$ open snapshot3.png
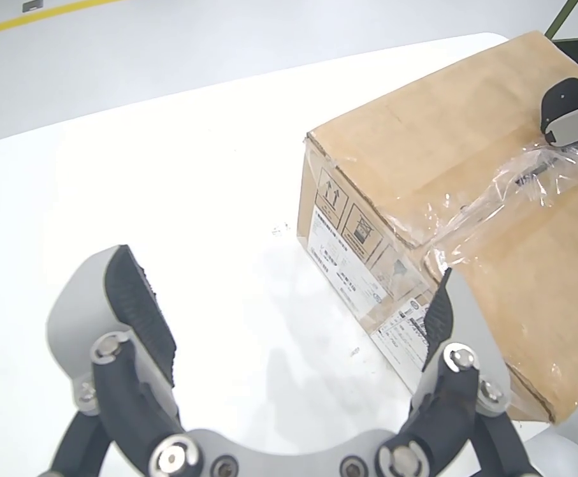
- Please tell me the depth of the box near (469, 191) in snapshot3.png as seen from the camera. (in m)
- 0.218 metres
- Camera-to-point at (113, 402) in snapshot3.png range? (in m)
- 0.068 metres
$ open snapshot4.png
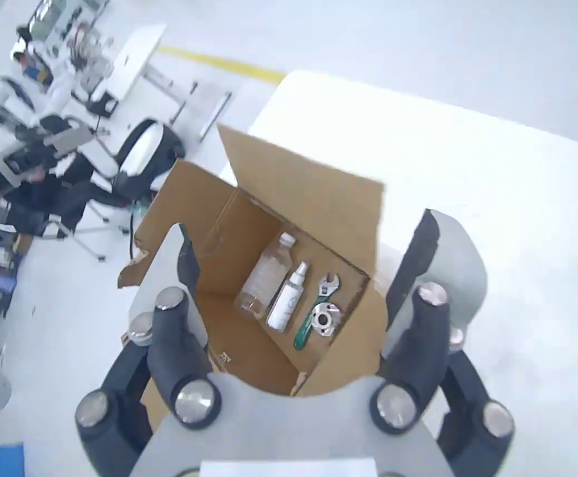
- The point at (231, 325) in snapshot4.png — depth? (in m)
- 0.509 metres
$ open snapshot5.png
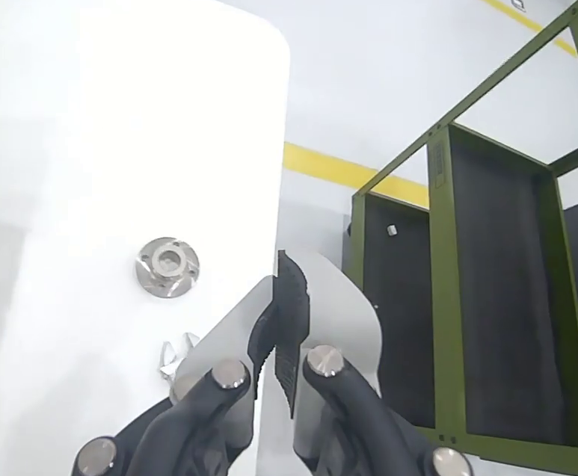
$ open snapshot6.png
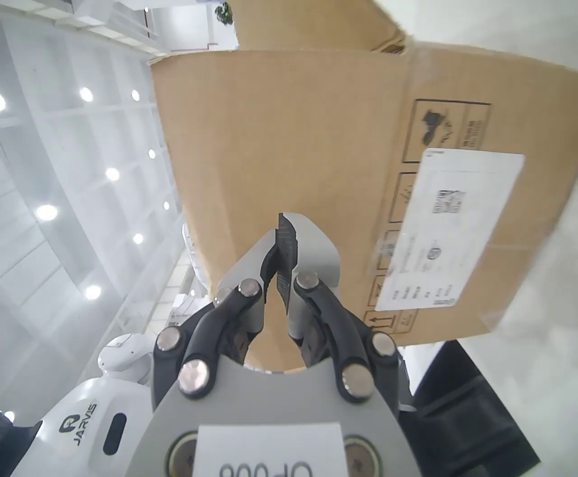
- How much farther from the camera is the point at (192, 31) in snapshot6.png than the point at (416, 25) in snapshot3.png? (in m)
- 3.635 metres
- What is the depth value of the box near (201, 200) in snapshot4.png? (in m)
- 0.446 metres
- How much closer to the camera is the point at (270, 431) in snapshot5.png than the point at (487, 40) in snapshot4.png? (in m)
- 0.164 metres
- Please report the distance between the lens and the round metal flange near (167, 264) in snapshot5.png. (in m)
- 0.316 metres
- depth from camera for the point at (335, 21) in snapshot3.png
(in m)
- 1.696 metres
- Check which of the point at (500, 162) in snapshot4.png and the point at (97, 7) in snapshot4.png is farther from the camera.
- the point at (97, 7) in snapshot4.png
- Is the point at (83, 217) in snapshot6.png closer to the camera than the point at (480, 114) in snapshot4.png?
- no
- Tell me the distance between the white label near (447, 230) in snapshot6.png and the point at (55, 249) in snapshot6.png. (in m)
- 4.782 metres
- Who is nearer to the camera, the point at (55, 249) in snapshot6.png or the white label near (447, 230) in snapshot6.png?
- the white label near (447, 230) in snapshot6.png
